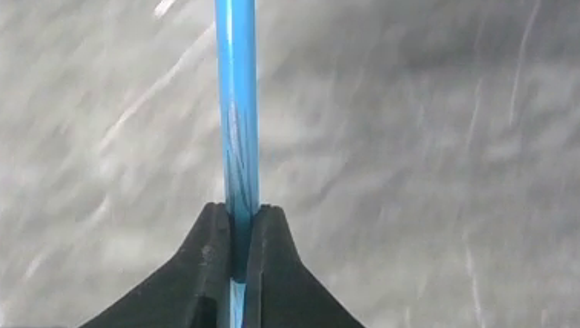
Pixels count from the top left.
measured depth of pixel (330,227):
21 cm
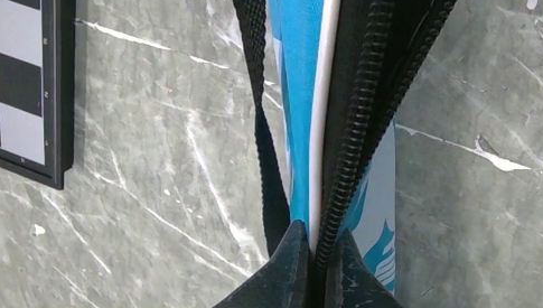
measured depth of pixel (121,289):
41 cm
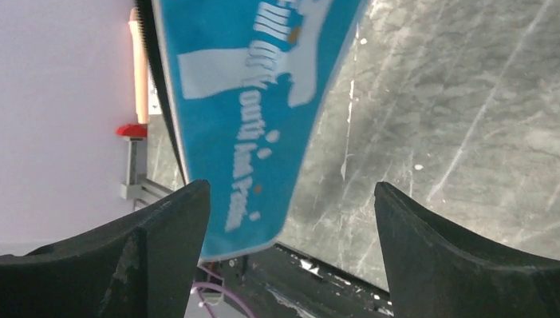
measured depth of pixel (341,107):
38 cm
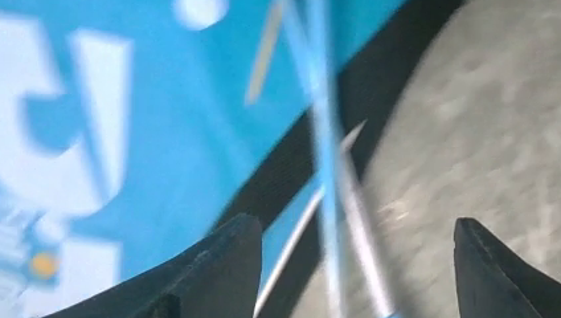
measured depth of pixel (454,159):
23 cm
